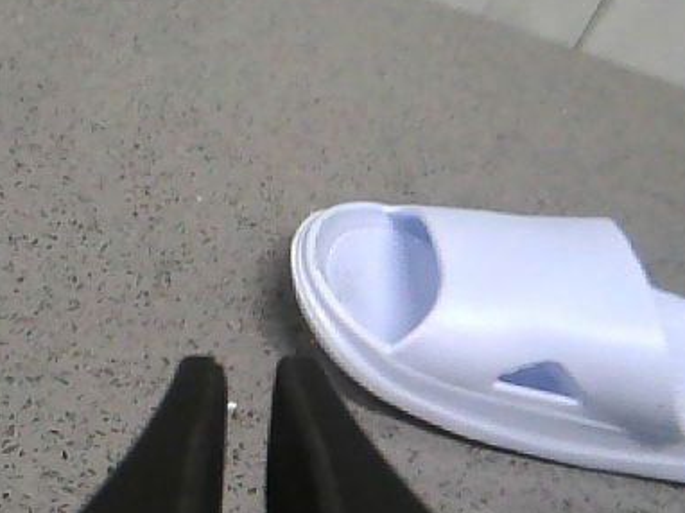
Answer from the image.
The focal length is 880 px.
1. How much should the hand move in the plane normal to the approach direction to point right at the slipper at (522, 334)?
Right 3.6 in, down 3.3 in.
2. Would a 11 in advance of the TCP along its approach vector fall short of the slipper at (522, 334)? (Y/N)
N.
